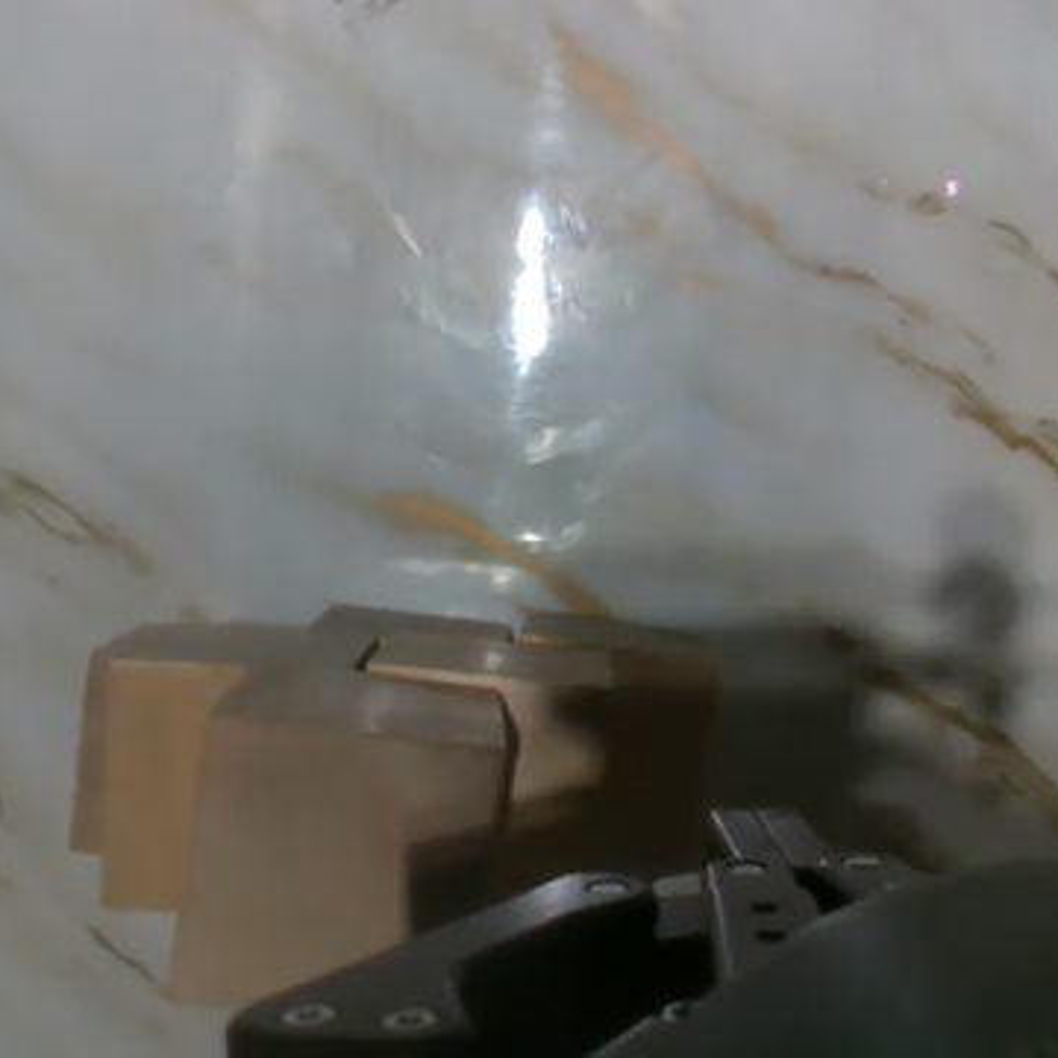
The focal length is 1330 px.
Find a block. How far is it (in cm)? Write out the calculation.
Pixel: (357, 762)
Opposite edges: (194, 825), (485, 869)
Size in pixels = sqrt((485 - 194)^2 + (869 - 825)^2) = 294 px
True size: about 5.8 cm
Depth = focal length * true size / size in pixels = 1330 * 5.8 / 294 = 26.2 cm
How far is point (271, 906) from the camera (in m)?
0.264
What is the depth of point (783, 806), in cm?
43.6
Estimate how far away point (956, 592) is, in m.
0.431
